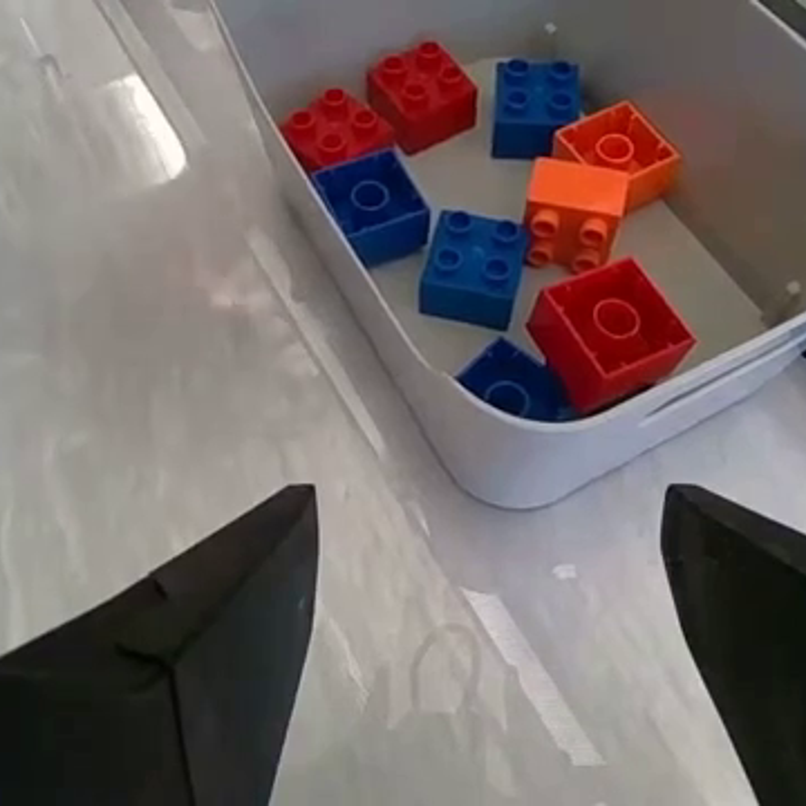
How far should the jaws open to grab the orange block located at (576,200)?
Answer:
around 31 millimetres
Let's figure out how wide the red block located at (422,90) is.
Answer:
around 35 millimetres
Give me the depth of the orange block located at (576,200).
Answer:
around 237 millimetres
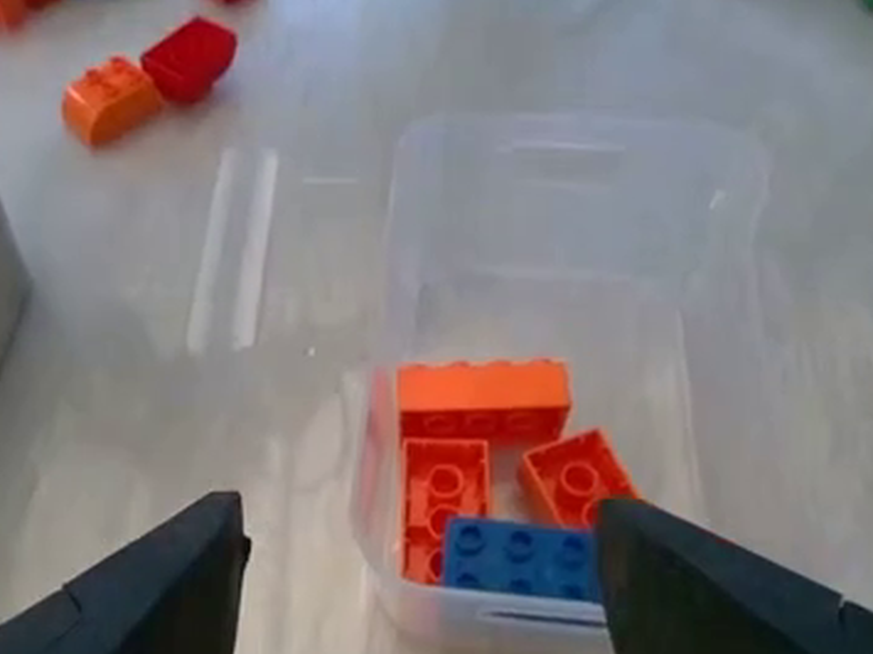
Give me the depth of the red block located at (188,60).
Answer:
around 440 millimetres
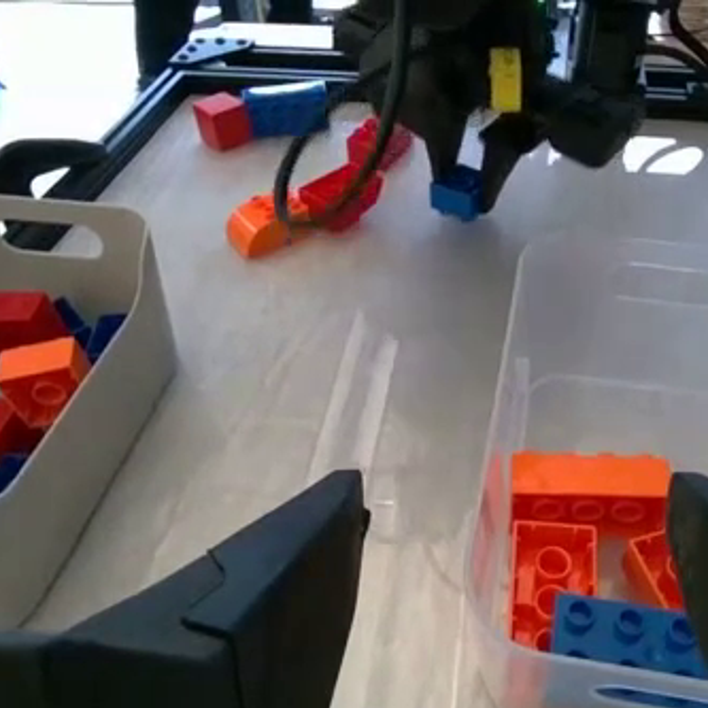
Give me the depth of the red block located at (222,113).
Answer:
around 519 millimetres
